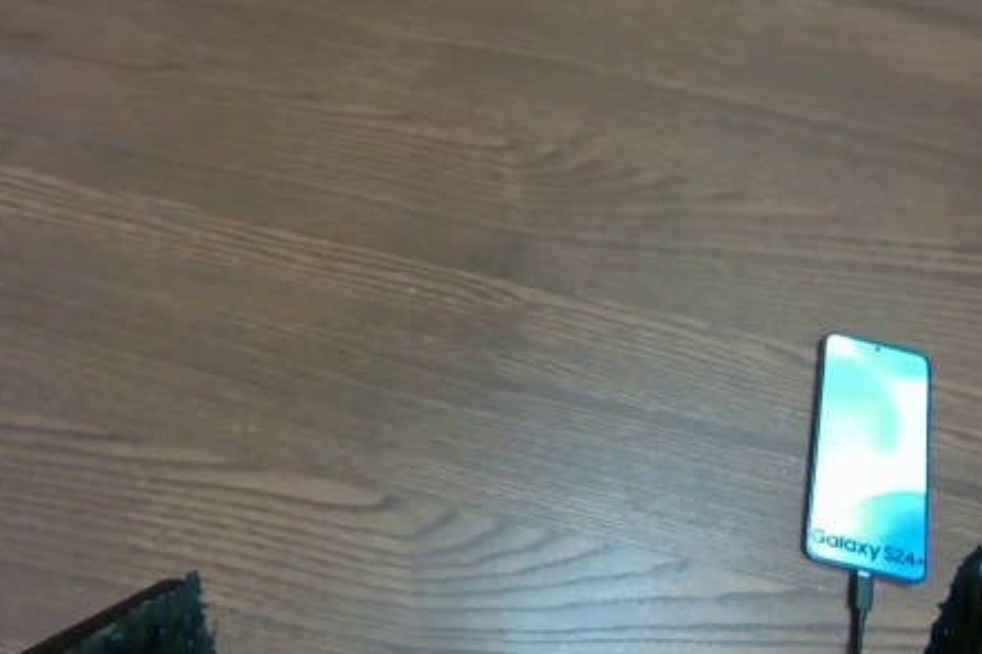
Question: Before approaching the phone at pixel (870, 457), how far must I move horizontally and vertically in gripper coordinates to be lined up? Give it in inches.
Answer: right: 8.0 inches, down: 7.2 inches

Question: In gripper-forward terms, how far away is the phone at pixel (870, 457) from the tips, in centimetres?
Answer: around 31.9 centimetres

